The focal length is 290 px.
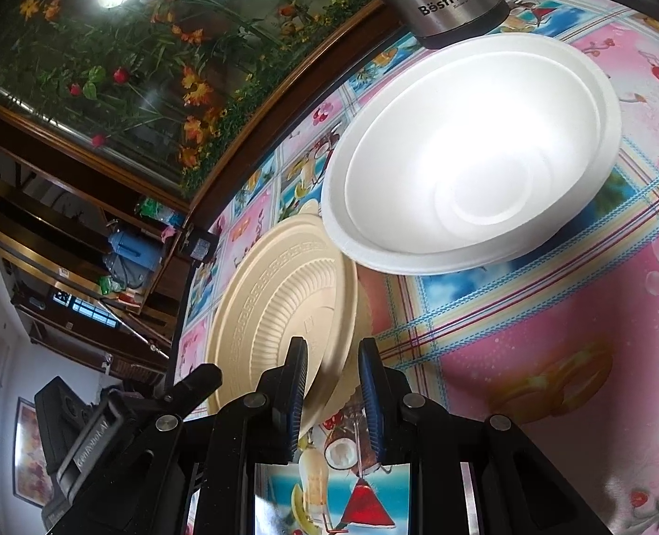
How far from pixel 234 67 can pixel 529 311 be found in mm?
1183

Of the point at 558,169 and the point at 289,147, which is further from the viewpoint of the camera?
the point at 289,147

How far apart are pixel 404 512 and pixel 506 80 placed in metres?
0.22

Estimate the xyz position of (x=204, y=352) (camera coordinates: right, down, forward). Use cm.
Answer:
(-16.1, 10.8, 33.5)

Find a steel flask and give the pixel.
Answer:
(446, 5)

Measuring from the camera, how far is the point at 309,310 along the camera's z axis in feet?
0.61

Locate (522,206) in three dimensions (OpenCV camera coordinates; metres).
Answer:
(0.092, -0.030, 0.114)

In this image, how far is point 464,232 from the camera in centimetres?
13.4

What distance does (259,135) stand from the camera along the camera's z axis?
1.04 meters

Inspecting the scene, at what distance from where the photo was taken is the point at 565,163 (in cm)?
9.7

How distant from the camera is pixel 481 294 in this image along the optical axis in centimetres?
11.5

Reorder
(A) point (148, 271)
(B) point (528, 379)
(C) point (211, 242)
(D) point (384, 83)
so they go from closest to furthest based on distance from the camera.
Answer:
(B) point (528, 379) → (D) point (384, 83) → (C) point (211, 242) → (A) point (148, 271)

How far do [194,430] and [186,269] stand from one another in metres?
1.50

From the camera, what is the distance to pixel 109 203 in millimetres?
1176

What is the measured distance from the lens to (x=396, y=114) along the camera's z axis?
15.4cm

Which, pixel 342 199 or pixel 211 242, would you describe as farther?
pixel 211 242

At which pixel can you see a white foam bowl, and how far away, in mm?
[469,159], 146 mm

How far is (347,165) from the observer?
0.502 ft

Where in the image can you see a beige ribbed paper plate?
(273, 318)

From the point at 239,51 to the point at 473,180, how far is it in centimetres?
109.8
